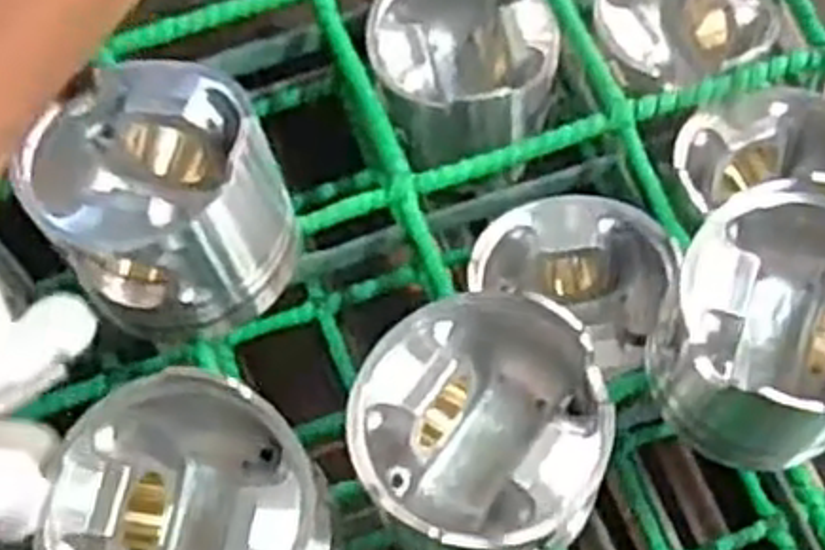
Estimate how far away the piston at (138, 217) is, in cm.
56.8
